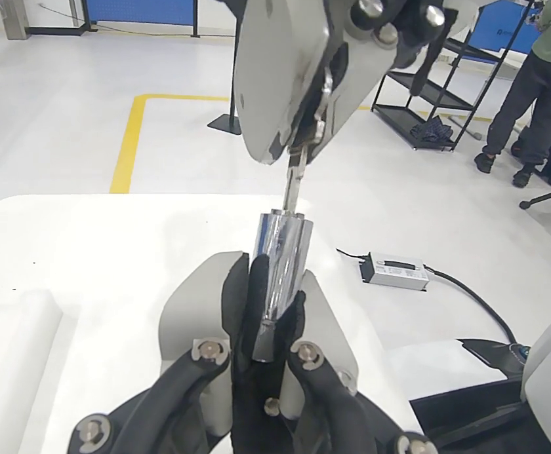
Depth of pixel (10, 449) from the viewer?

0.234 metres

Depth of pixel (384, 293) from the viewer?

1.391 metres

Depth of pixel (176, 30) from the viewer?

4.631 metres

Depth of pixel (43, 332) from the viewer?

0.319 metres

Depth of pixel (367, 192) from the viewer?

2.062 metres

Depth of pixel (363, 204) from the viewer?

1.959 metres

